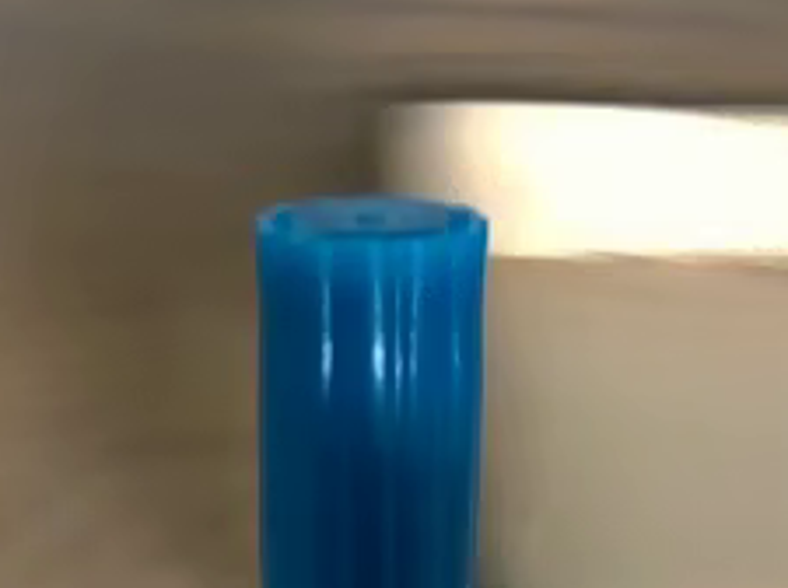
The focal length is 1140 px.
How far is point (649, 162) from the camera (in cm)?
29.4
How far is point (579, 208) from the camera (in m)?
0.300
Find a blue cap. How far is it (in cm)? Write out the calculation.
Location: (369, 260)
Edges: (260, 497), (474, 497)
Apparent size = 474 - 260 = 214 px
Physical size ≈ 1.4 cm
Depth = focal length · physical size / apparent size = 1140 · 1.4 / 214 = 7.5 cm
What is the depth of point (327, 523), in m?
0.073
